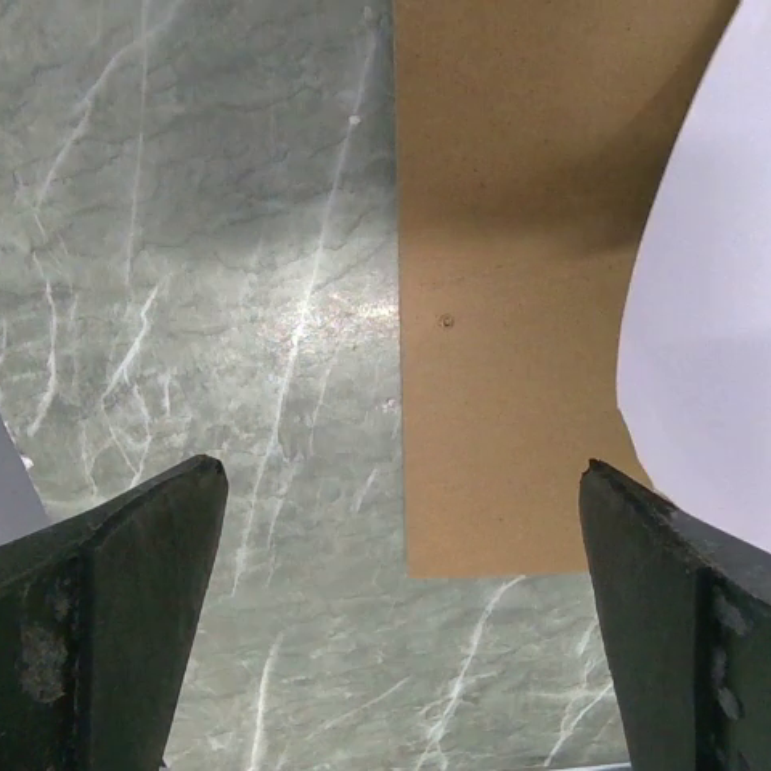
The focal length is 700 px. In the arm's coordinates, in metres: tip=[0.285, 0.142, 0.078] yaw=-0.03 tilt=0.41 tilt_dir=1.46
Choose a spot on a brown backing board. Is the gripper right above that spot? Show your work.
Brown backing board: at (545, 87)
Going straight down, the gripper lands at: (400, 342)
Offset right in the picture ~ 0.038 m
Offset up in the picture ~ 0.072 m
Picture right, in the arm's axes = (cos(yaw), sin(yaw)) = (cos(-0.03), sin(-0.03)) = (1.000, -0.030)
Picture up, in the arm's axes = (-sin(yaw), cos(yaw)) = (0.030, 1.000)
Move = offset right * picture right + offset up * picture up = 0.038 * (1.000, -0.030) + 0.072 * (0.030, 1.000) = (0.040, 0.071) m
Goal = tip + move = (0.285, 0.142) + (0.040, 0.071) = (0.325, 0.213) m
Distance to move = sqrt(0.040**2 + 0.071**2) = 0.081 m
Lined up (within 0.02 m)? 0.081 >= 0.02, so no
